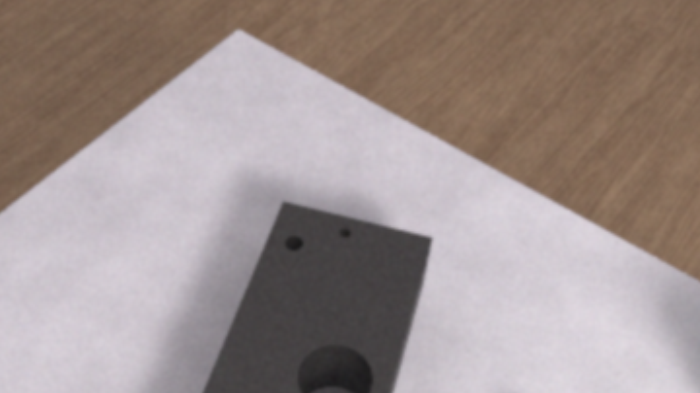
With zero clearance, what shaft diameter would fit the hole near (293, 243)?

1.2 centimeters

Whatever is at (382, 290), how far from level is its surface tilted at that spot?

0 deg

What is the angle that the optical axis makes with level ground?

50 deg

